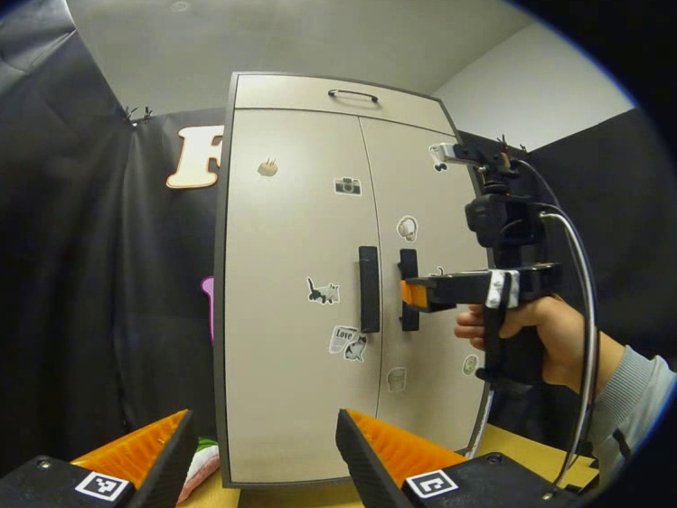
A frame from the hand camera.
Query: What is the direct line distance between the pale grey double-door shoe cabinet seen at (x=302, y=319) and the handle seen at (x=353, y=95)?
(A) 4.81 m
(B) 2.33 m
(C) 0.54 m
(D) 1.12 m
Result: (C)
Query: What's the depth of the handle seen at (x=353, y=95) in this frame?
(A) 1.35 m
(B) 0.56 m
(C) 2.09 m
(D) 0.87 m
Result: (B)
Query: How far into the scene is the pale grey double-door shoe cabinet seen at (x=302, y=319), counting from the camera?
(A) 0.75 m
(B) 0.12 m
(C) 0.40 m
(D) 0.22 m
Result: (C)
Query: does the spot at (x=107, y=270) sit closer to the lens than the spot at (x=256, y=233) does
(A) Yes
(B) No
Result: (B)
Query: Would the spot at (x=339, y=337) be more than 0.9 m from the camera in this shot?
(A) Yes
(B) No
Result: (B)
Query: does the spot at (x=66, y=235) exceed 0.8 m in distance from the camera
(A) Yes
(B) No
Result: (B)
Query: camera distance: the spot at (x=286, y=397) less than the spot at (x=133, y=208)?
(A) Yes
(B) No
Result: (A)
